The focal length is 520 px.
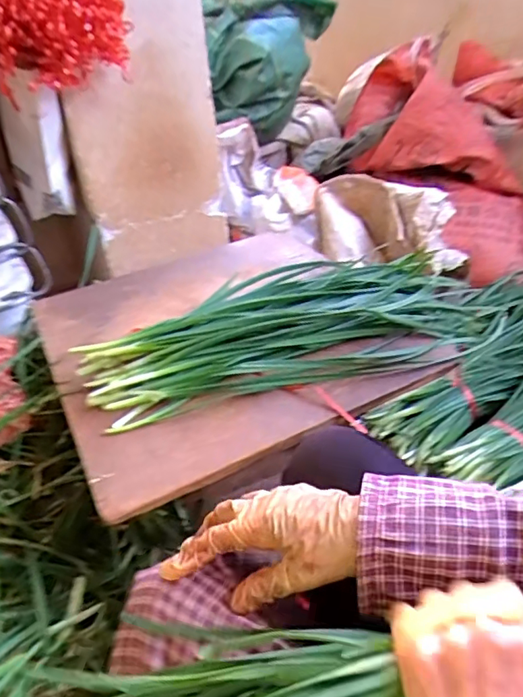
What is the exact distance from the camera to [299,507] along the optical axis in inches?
15.10

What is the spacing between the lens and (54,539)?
0.615m

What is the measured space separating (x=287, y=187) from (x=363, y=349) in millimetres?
731

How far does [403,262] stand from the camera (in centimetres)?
70.2

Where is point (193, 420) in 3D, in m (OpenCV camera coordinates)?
(-0.070, 0.074, 0.535)

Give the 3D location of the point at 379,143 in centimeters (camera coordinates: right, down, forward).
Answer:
(29.8, -51.6, 132.0)

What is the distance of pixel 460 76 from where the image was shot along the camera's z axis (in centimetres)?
142.0

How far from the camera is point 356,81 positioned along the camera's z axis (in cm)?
151.5

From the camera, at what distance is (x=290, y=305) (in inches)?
25.17

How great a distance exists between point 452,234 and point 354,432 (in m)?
0.873

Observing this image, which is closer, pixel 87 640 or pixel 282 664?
pixel 282 664

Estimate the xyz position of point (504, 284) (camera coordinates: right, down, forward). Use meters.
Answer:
(0.431, -0.113, 0.929)

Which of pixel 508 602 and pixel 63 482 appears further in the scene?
pixel 63 482

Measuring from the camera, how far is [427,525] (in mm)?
346

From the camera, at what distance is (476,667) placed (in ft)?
0.882

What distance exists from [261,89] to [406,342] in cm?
92.2

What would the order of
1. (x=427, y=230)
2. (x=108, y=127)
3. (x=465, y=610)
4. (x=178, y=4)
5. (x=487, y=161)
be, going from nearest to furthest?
(x=465, y=610)
(x=178, y=4)
(x=108, y=127)
(x=427, y=230)
(x=487, y=161)

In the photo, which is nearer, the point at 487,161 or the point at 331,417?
the point at 331,417

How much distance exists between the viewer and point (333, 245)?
3.427 feet

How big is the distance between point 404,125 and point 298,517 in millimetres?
1163

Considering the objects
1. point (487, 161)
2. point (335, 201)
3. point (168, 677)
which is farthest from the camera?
point (487, 161)

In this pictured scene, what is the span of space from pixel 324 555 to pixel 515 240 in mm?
1107

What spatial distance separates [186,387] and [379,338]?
0.774 ft
